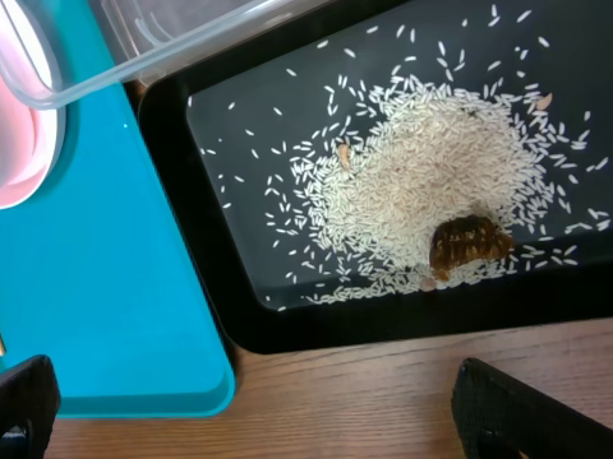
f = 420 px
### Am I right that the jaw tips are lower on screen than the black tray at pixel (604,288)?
yes

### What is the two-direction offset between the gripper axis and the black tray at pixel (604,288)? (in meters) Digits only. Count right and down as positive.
(0.185, 0.048)

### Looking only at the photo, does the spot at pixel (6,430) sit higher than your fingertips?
no

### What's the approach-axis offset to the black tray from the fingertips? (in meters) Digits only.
0.114

